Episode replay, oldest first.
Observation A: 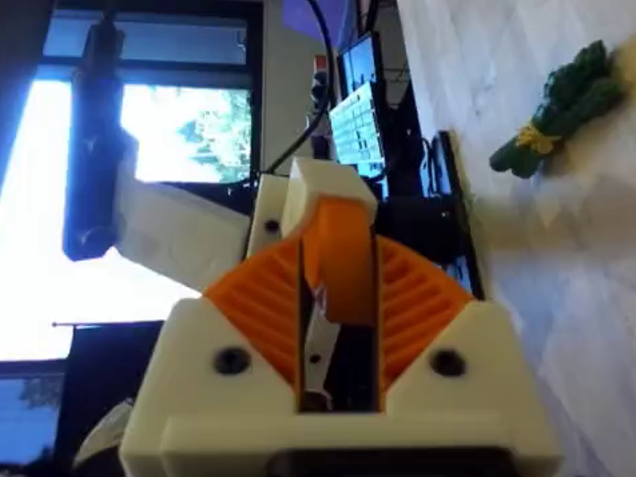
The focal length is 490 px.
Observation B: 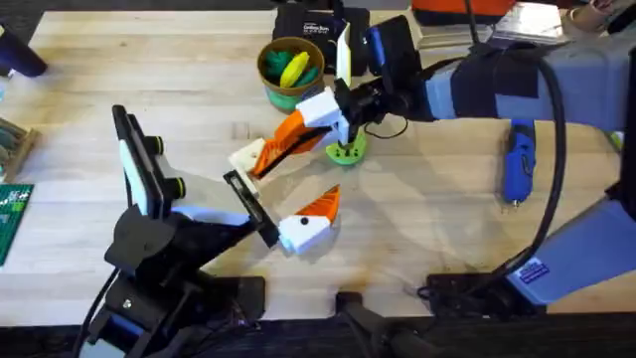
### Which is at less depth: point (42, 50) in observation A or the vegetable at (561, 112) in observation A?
Weighing point (42, 50) in observation A against the vegetable at (561, 112) in observation A for camera distance, the nearer is the vegetable at (561, 112) in observation A.

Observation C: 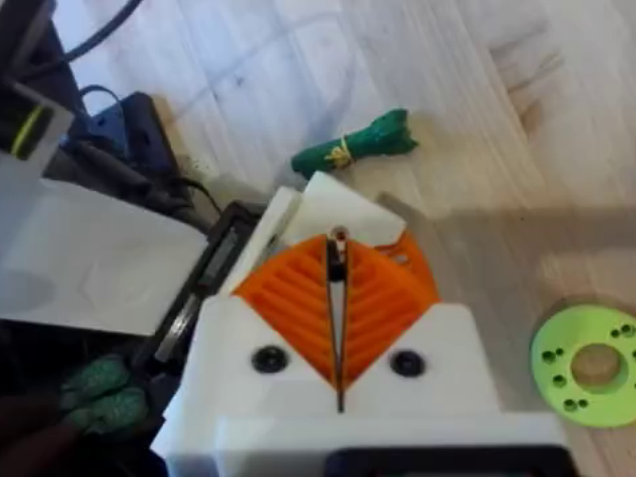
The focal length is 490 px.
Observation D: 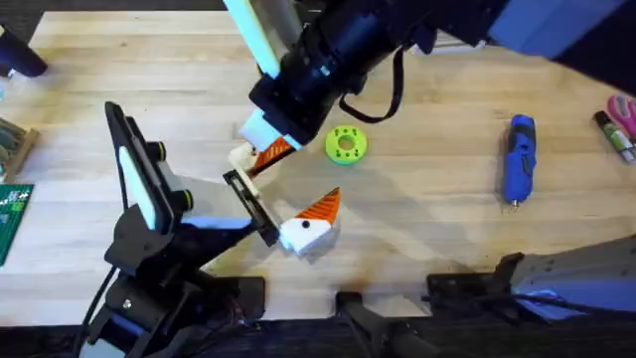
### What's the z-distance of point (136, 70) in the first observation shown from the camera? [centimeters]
The depth of point (136, 70) in the first observation shown is 308cm.

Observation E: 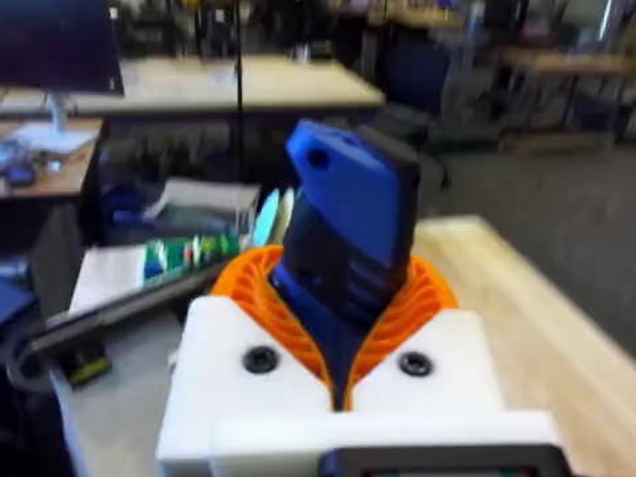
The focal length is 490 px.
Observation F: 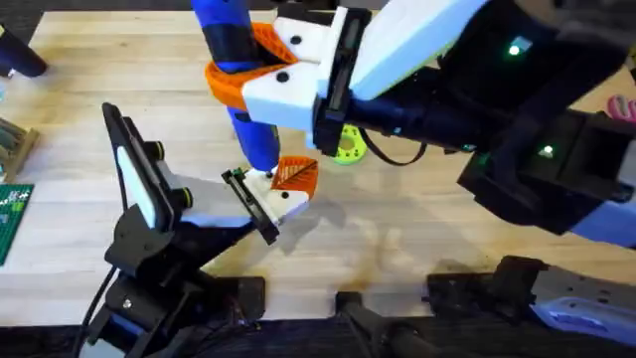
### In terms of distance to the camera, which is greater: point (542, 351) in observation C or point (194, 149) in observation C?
Measured from the camera, the farther of point (542, 351) in observation C and point (194, 149) in observation C is point (194, 149) in observation C.

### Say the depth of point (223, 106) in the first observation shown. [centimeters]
Point (223, 106) in the first observation shown is at a depth of 305cm.

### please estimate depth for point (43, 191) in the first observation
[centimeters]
The distance between the lens and point (43, 191) in the first observation is 259cm.

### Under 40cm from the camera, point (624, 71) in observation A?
yes

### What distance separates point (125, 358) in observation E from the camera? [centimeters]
Along the camera's viewing axis, point (125, 358) in observation E is 26cm out.

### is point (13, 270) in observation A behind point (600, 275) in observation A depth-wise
yes

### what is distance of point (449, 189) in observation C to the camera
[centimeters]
Point (449, 189) in observation C is at a depth of 39cm.

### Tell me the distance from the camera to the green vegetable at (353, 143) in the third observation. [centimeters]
The distance from the camera to the green vegetable at (353, 143) in the third observation is 39cm.

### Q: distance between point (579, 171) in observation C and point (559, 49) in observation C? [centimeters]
The direct distance between point (579, 171) in observation C and point (559, 49) in observation C works out to 9cm.

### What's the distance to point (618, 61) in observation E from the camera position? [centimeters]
The distance from the camera to point (618, 61) in observation E is 434cm.

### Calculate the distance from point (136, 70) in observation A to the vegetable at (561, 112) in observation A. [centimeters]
A string stretched from point (136, 70) in observation A to the vegetable at (561, 112) in observation A would measure 324cm.

